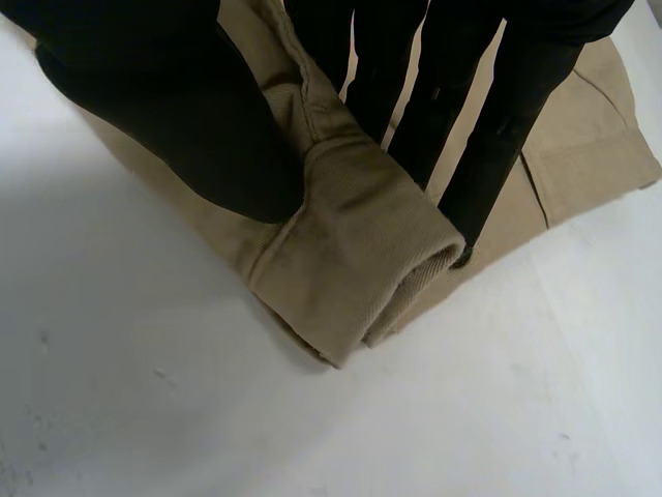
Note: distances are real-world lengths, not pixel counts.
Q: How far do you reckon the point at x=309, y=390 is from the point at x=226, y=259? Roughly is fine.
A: 5 centimetres.
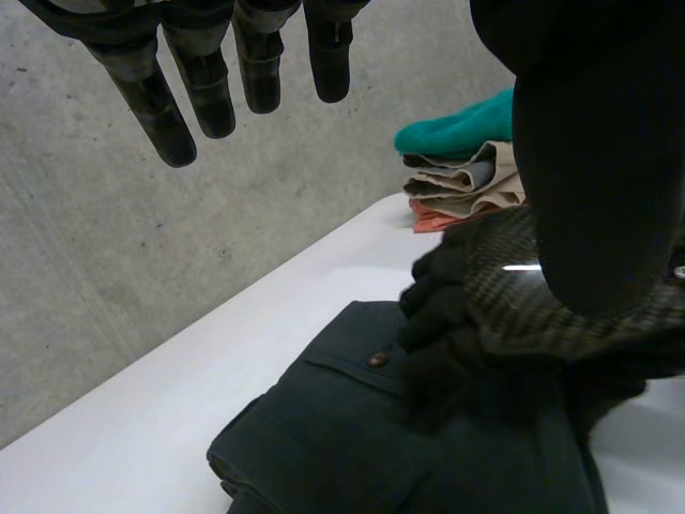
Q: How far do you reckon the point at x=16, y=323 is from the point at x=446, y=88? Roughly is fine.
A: 110 centimetres.
